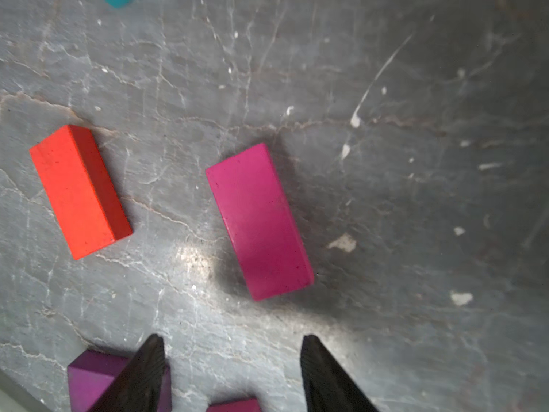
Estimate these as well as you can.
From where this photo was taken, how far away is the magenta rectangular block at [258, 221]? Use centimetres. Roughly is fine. Depth: 11 cm.
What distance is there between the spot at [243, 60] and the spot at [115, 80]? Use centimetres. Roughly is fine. Best guess: 7 cm.
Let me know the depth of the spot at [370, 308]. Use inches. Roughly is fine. 5 in from the camera.
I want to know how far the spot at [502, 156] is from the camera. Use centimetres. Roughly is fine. Maybe 11 cm.
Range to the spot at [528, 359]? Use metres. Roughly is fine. It's roughly 0.12 m from the lens.
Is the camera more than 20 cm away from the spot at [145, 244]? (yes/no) No
